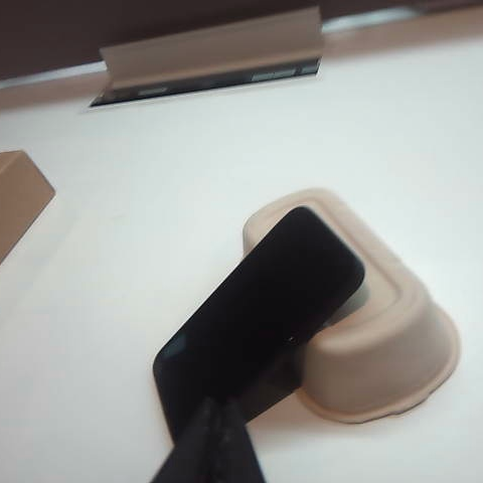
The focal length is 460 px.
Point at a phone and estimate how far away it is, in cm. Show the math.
Location: (302, 272)
Edges: (170, 432), (343, 242)
Size in pixels = sqrt((343 - 170)^2 + (432 - 242)^2) = 257 px
True size ≈ 16.1 cm
Depth = focal length * true size / size in pixels = 460 * 16.1 / 257 = 28.8 cm
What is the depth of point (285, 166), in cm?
49.3
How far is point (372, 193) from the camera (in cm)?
42.5
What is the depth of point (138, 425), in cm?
31.2
